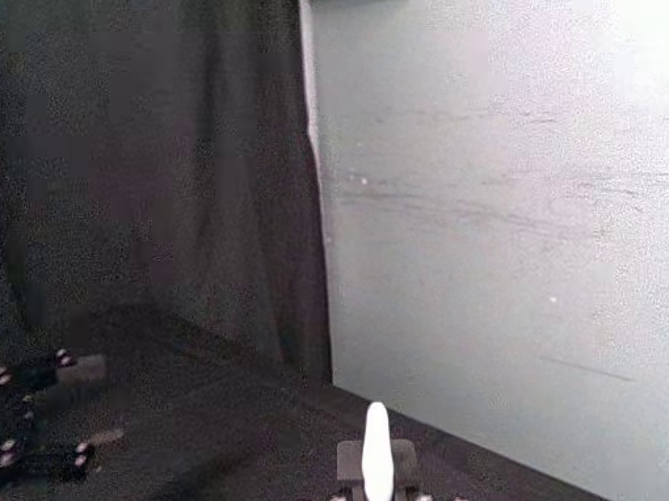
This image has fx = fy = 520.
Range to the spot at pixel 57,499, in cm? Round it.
43
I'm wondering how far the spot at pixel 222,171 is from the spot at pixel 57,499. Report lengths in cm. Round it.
56
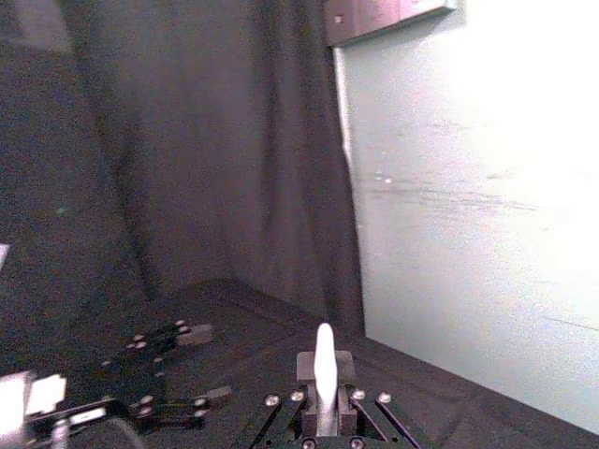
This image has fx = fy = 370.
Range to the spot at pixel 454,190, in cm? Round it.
70
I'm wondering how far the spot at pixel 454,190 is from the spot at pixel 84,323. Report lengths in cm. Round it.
76
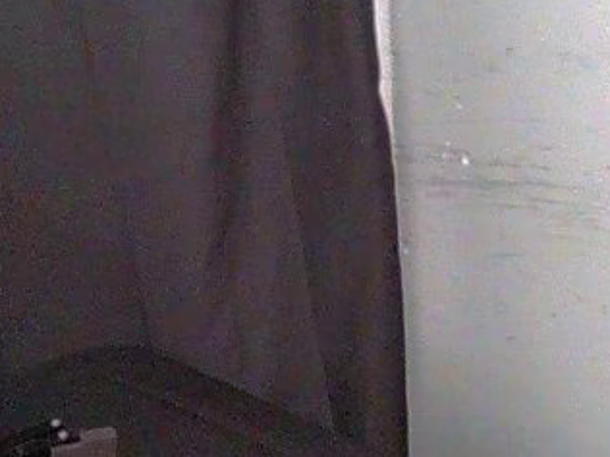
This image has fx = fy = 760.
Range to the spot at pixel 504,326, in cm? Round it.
85
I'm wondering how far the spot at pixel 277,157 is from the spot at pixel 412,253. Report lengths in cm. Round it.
20
